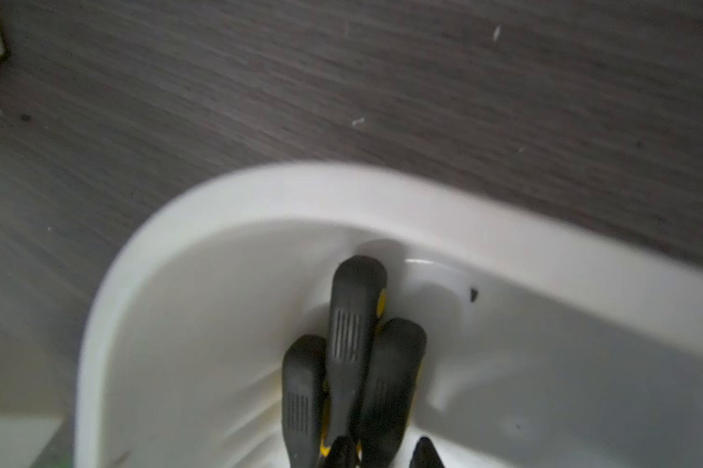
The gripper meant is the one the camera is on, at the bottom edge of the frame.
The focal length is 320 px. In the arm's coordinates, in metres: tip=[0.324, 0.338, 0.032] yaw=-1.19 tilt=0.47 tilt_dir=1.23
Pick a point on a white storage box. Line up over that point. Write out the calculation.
White storage box: pixel (635, 401)
Where the gripper would land: (390, 451)
Gap right in the picture ≈ 0.063 m
Gap up in the picture ≈ 0.021 m
Picture right, in the arm's axes = (cos(yaw), sin(yaw)) = (cos(-1.19), sin(-1.19)) = (0.372, -0.928)
Picture up, in the arm's axes = (-sin(yaw), cos(yaw)) = (0.928, 0.372)
Move = gap right × picture right + gap up × picture up = 0.063 × (0.372, -0.928) + 0.021 × (0.928, 0.372) = (0.043, -0.051) m
Goal = tip + move = (0.324, 0.338) + (0.043, -0.051) = (0.367, 0.287) m
Distance to move = √(0.043² + (-0.051)²) = 0.067 m
Already lined up (within 0.02 m)? 0.067 ≥ 0.02, so no
